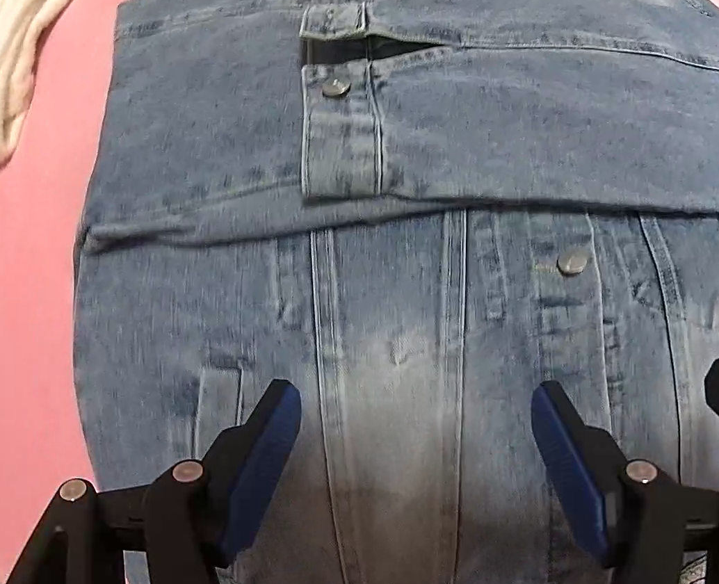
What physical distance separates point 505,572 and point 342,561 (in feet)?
0.31

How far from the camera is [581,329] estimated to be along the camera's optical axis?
0.712ft

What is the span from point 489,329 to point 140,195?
8.76 inches

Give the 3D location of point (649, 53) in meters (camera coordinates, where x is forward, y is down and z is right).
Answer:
(0.243, -0.191, 0.224)

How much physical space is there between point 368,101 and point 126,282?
181 millimetres

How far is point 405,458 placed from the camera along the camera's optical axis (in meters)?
0.21

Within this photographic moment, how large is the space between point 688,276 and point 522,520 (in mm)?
185

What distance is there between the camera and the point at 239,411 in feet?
0.72

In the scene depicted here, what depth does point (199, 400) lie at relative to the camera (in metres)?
0.22

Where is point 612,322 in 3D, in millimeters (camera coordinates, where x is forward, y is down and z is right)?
(217, 19, 146)

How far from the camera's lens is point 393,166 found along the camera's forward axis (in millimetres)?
224

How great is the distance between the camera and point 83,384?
0.738ft

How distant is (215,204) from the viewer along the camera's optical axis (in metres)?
0.24

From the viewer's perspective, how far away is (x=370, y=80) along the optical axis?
0.24 meters

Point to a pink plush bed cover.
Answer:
[39, 331]
